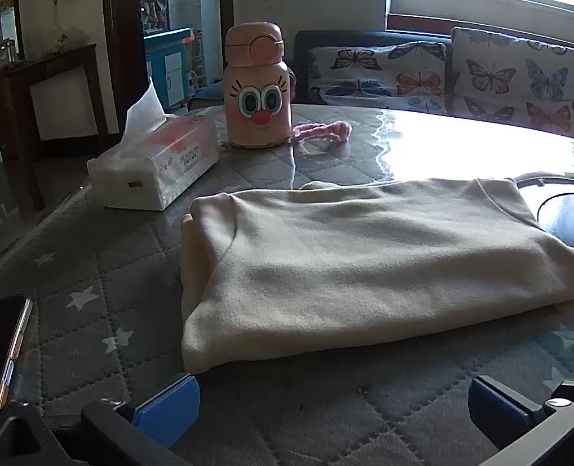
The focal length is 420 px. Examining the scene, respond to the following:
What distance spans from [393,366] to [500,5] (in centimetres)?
270.5

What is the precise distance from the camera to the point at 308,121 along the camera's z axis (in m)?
0.606

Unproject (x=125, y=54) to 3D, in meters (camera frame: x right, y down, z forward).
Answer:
(-1.059, -1.158, 2.389)

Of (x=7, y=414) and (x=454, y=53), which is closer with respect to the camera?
(x=7, y=414)

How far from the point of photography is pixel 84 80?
2422 mm

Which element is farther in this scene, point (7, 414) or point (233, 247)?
point (233, 247)

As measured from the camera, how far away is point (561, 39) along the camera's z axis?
2.026m

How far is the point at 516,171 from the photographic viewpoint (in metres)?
0.437

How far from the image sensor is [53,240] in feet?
1.171

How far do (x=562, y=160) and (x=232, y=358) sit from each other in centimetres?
51.4

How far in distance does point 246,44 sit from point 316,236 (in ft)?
0.906

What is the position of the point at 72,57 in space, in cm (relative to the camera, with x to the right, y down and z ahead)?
(-134.7, -110.9, 218.9)

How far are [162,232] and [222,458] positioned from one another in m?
0.221

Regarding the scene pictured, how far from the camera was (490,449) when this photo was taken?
0.160 m

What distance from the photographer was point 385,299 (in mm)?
233

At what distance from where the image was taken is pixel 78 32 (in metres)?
2.271

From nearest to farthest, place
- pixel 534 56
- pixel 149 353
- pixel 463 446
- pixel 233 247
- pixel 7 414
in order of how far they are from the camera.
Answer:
pixel 7 414
pixel 463 446
pixel 149 353
pixel 233 247
pixel 534 56
